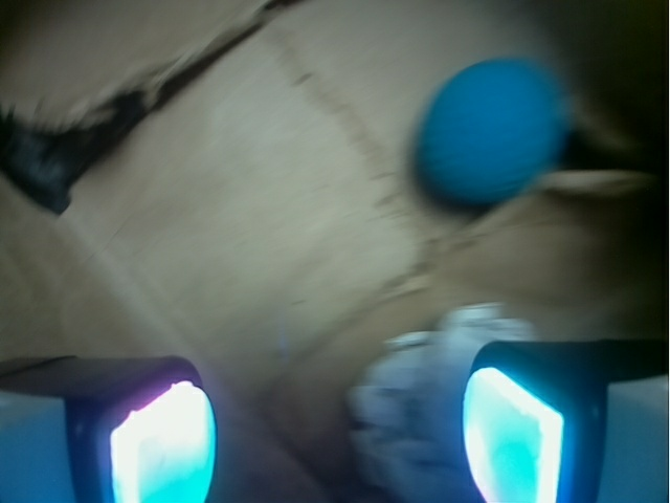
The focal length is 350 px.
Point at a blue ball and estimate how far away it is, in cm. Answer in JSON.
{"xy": [491, 130], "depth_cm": 8.8}
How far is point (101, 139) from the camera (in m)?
0.12
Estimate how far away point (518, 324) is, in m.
0.12
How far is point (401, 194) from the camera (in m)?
0.12
